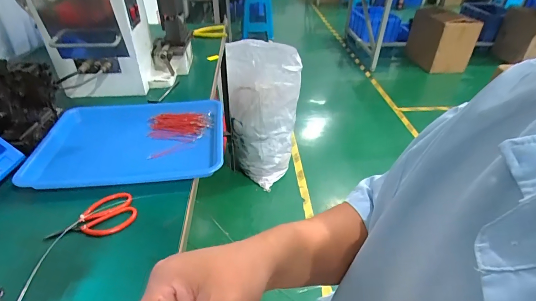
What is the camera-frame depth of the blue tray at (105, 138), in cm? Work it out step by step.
Edges: (14, 174), (223, 162)
True span parallel to the image plane: about 40.2 cm
Span in pixels = sqrt((223 - 14)^2 + (174 - 162)^2) = 209 px
Focal length: about 310 px
Depth = focal length * true span / span in pixels = 310 * 40.2 / 209 = 59.6 cm
